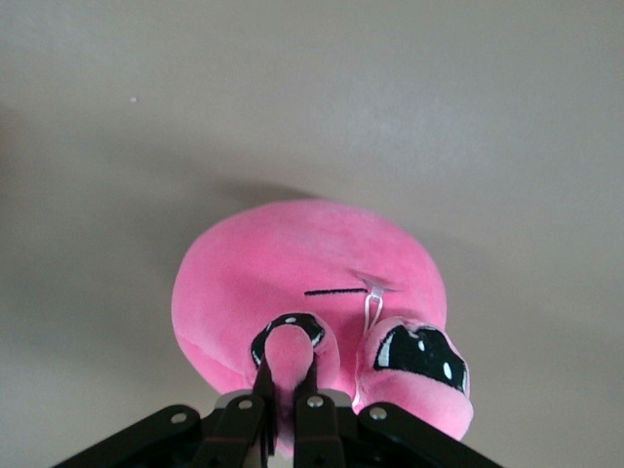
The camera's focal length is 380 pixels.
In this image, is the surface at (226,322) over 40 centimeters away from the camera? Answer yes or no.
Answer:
no
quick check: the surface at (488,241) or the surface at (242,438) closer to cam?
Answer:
The surface at (242,438) is closer.
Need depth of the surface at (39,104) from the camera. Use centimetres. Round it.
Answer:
The camera is 39 centimeters from the surface at (39,104).
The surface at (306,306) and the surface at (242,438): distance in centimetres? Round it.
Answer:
Just about 11 centimeters.
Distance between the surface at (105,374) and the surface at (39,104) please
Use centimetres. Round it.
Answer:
Roughly 32 centimeters in a straight line.
